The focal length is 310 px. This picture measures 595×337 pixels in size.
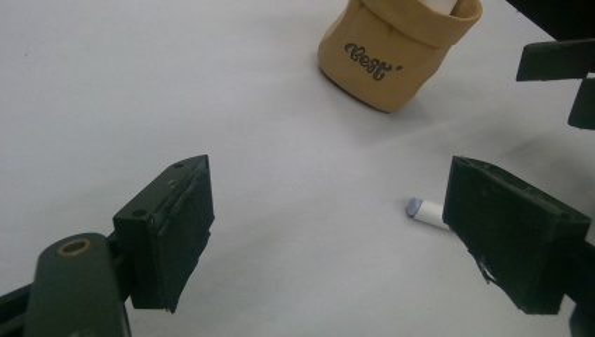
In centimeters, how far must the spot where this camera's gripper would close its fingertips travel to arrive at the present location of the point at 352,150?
9.0

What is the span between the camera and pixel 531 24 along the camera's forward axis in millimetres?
447

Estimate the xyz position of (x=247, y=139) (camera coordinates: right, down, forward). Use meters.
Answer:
(-0.029, -0.017, 0.178)

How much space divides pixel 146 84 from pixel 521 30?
488 mm

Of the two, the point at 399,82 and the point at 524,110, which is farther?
the point at 524,110

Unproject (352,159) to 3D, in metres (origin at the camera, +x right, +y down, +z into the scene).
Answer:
(0.035, -0.006, 0.192)

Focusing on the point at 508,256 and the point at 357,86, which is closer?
the point at 508,256

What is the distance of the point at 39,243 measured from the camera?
11.9 cm

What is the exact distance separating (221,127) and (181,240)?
111mm

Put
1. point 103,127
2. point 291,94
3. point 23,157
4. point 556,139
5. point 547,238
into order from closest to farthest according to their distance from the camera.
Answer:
point 547,238 < point 23,157 < point 103,127 < point 291,94 < point 556,139

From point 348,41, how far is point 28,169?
0.609 ft

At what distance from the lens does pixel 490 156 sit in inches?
9.25

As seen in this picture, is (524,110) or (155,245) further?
(524,110)

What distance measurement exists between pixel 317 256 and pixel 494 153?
180 mm

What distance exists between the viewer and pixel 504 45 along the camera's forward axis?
0.372m

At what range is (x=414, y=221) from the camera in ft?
0.583

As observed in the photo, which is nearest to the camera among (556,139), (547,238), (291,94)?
(547,238)

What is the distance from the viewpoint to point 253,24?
0.807 feet

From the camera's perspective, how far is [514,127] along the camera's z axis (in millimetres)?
270

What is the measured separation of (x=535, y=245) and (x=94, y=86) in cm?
20.4

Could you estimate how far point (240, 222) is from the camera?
147 mm

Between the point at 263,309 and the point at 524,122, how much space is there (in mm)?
290

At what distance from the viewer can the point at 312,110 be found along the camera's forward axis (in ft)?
0.680

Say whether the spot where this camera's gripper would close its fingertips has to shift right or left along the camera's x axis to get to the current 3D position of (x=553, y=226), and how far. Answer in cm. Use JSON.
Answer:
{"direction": "right", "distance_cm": 4.3}

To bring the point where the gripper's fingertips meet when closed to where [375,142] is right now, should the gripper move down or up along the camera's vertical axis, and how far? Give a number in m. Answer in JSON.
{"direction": "up", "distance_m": 0.020}

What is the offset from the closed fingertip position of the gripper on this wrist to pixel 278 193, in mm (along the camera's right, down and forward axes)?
(-20, 11, 51)

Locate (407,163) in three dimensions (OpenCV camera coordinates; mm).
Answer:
(74, -3, 204)
